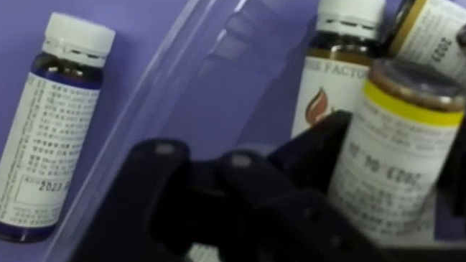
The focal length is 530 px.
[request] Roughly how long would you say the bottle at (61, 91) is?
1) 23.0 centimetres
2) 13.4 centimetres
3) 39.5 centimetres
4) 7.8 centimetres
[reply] 4) 7.8 centimetres
